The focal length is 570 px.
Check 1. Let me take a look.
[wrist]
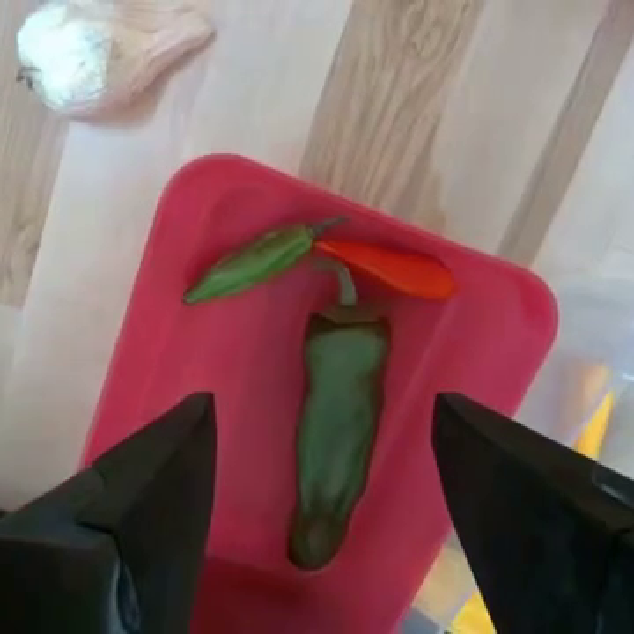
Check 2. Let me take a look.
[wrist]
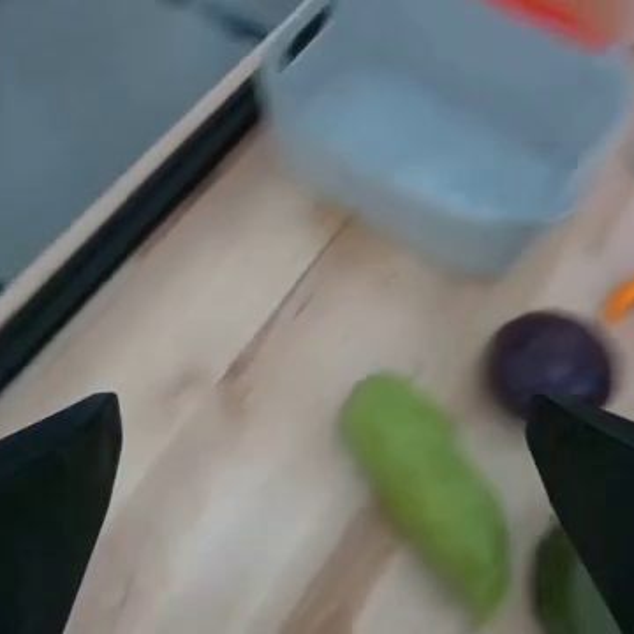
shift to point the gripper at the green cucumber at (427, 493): 6.3cm to the right, 11.4cm down.
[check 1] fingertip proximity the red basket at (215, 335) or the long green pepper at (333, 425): The long green pepper.
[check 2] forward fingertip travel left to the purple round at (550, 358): 17.1cm.
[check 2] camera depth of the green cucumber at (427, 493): 27.1cm.
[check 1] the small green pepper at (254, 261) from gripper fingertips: 11.9cm.
